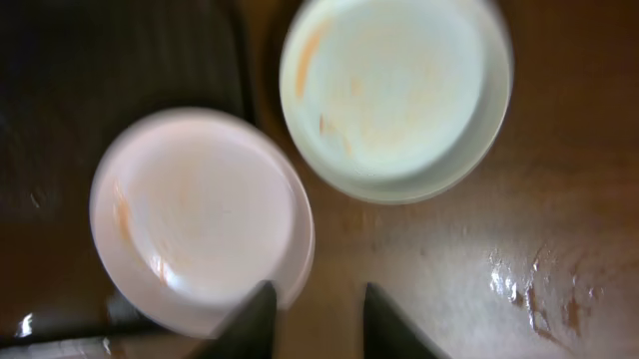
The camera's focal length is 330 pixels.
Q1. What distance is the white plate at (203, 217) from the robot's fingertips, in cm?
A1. 22.3 cm

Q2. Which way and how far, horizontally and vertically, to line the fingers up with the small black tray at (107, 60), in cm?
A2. 18.1 cm left, then 4.9 cm up

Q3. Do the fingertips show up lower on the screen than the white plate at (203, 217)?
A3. yes

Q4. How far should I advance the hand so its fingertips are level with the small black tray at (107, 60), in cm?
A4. 21.9 cm

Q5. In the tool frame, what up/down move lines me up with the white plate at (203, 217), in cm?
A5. 8.3 cm down

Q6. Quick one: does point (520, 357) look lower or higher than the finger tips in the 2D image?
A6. lower

